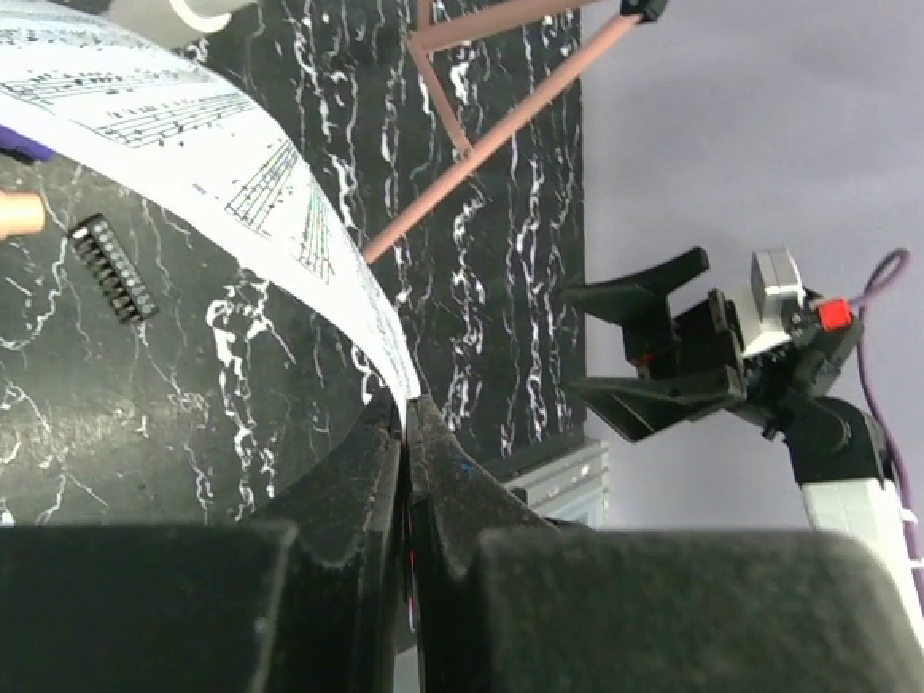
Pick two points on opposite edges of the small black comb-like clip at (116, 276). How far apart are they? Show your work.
Real span ~ 7.6 cm
Edge pixels: (83, 222), (143, 320)
Span in pixels = sqrt((143 - 83)**2 + (320 - 222)**2) = 115 px
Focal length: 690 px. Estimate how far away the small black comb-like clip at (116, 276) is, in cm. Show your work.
Depth = focal length * real span / span in pixels = 690 * 7.6 / 115 = 45.6 cm
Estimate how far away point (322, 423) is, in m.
0.605
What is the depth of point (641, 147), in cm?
84.8
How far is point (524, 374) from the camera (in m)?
0.816
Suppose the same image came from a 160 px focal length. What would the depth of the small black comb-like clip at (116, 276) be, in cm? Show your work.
Depth = focal length * real span / span in pixels = 160 * 7.6 / 115 = 10.6 cm
